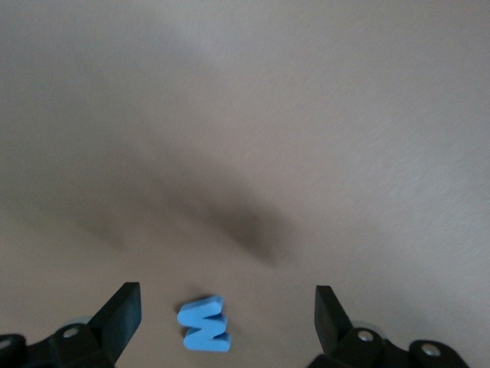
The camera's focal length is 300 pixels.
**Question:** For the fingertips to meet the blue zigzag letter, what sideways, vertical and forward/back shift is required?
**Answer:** Approximately 1.7 centimeters left, 4.2 centimeters down and 3.3 centimeters forward.

